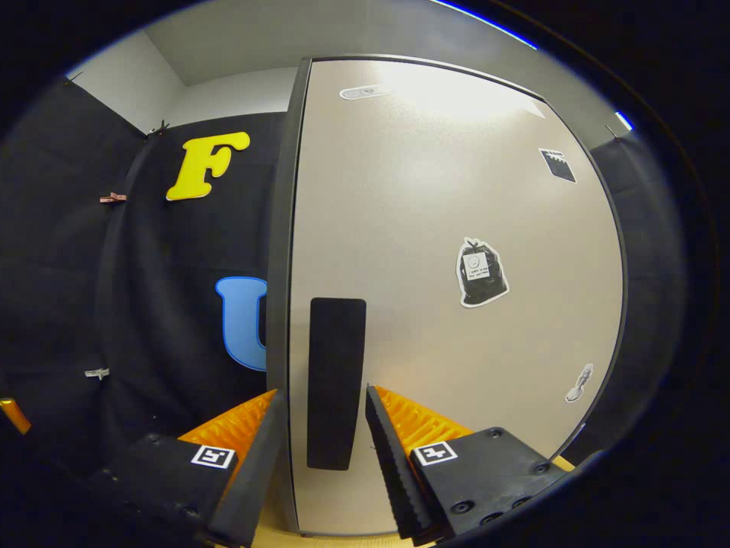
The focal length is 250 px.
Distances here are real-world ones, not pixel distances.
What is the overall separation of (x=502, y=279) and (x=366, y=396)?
0.415ft

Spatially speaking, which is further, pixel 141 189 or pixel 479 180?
pixel 141 189

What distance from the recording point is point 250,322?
1.682ft

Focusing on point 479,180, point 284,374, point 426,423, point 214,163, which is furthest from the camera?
point 214,163

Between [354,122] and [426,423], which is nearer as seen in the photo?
[426,423]

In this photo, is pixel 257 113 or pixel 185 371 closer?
pixel 185 371

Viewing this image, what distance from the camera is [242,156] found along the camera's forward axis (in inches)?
23.63

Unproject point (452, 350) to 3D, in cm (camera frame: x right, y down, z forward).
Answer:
(6.1, 5.6, 14.9)

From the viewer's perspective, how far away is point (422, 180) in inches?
6.51

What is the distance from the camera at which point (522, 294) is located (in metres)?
0.155

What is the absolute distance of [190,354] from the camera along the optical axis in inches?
18.93

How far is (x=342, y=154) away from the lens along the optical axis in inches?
6.56

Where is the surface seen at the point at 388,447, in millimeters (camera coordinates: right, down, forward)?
(14, 76, 73)

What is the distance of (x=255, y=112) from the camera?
0.665 meters

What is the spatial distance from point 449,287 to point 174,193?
79.7 centimetres

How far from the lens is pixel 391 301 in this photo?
0.152 metres

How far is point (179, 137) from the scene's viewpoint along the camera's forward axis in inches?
22.80

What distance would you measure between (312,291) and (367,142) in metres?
0.138

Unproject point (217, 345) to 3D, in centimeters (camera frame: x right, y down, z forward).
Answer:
(-36.0, 20.5, 49.8)

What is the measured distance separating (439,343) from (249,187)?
652 millimetres

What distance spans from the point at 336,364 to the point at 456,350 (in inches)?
3.16

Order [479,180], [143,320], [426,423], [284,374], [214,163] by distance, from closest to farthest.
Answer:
[426,423], [284,374], [479,180], [143,320], [214,163]

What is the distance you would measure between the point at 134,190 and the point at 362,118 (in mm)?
856
